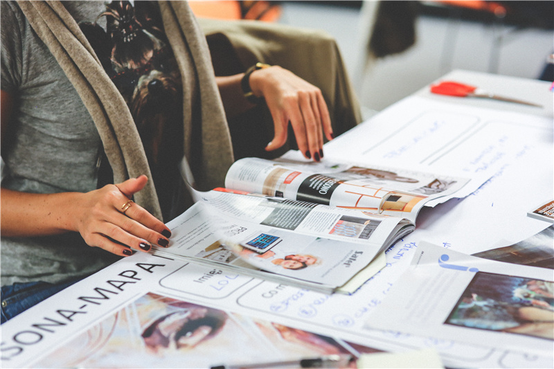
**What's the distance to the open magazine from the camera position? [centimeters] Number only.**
82.0

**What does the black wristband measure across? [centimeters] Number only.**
5.8

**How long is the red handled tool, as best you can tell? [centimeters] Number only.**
18.6

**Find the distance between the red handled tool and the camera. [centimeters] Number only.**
121.7

